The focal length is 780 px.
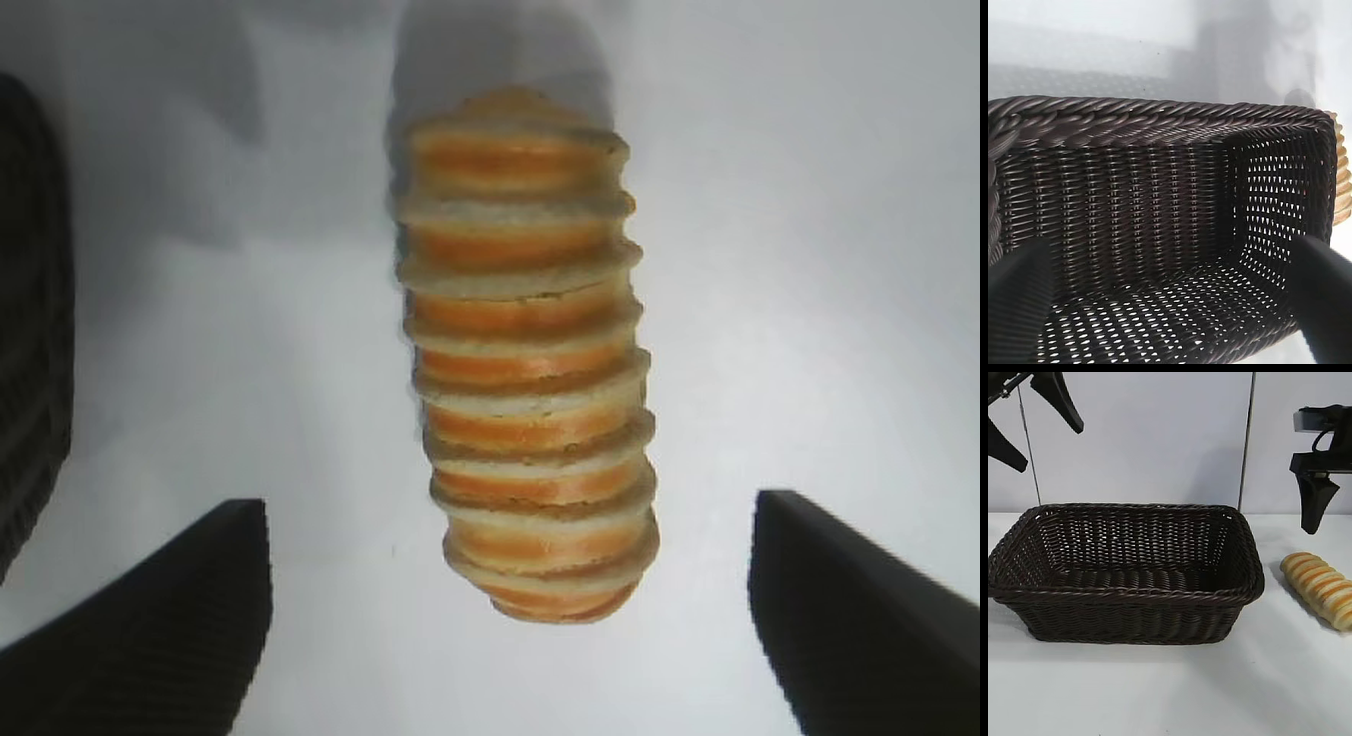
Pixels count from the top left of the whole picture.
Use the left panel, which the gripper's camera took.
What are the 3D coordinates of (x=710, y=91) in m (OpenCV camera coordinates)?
(0.056, -0.067, 0.204)

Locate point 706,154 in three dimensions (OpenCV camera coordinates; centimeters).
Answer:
(5.6, -5.2, 20.9)

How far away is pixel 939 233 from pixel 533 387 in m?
0.12

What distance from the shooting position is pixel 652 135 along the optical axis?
208 millimetres

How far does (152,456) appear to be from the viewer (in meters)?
0.24

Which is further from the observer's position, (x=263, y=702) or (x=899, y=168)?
(x=263, y=702)

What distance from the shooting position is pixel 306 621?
26.0 cm

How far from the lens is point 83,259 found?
0.729 ft

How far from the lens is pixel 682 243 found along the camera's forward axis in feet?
0.71

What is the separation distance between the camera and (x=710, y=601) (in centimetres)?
25.5

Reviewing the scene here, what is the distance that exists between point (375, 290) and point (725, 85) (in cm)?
10.8

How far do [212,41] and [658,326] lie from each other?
0.14 m

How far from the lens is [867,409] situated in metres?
0.23

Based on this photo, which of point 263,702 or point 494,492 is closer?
point 494,492

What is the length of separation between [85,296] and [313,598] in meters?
0.12

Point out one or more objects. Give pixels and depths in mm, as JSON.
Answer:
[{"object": "long bread", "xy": [523, 351], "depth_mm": 173}]

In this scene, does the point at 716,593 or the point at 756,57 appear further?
the point at 716,593

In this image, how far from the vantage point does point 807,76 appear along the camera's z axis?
203mm
